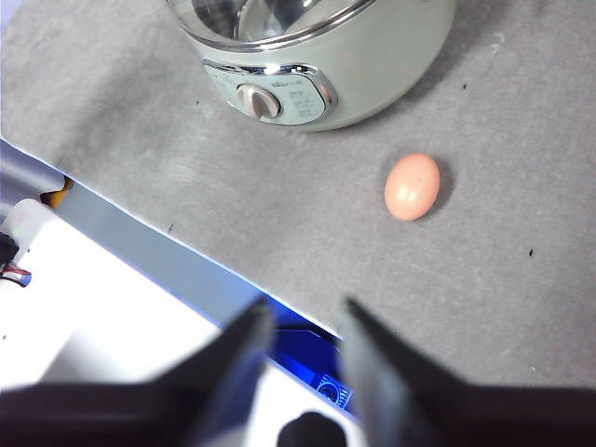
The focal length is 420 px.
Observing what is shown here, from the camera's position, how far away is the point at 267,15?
47.2cm

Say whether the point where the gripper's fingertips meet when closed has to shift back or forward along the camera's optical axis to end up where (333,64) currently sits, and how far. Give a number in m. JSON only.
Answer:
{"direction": "forward", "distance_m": 0.189}

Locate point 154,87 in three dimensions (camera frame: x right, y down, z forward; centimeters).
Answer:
(-19.5, -17.4, 54.3)

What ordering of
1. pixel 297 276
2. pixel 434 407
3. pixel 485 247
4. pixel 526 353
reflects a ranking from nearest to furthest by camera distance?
1. pixel 434 407
2. pixel 526 353
3. pixel 485 247
4. pixel 297 276

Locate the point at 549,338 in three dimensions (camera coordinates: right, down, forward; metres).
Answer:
(0.177, 0.084, 0.305)

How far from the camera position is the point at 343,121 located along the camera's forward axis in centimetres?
38.7

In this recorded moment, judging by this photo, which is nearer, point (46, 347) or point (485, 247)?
point (485, 247)

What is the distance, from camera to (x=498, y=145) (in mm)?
365

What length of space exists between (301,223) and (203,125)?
7.23 inches

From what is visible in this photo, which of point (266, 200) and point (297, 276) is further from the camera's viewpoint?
point (266, 200)

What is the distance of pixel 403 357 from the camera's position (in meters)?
0.090

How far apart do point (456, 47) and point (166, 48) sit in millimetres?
369

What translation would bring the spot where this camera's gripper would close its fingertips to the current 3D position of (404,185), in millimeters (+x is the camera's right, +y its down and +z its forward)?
(81, -56, 210)

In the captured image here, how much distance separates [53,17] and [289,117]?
1.824ft

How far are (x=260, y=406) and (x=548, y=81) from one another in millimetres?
375

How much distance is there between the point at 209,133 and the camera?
0.485 metres

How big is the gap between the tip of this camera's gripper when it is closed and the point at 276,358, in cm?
28.4

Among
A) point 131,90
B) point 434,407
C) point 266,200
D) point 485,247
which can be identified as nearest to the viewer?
point 434,407

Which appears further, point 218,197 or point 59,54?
point 59,54

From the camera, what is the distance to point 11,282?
1.642 ft

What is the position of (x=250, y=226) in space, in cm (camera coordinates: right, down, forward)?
(-5.6, 0.5, 42.4)

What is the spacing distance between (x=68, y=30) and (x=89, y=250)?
0.393 meters

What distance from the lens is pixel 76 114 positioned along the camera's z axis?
57.8cm

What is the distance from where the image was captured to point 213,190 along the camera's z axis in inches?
17.94

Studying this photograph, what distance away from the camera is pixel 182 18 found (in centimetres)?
35.6

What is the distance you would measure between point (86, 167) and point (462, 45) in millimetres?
460

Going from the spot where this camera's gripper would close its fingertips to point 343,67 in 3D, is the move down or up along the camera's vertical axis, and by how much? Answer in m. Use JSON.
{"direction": "up", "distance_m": 0.146}
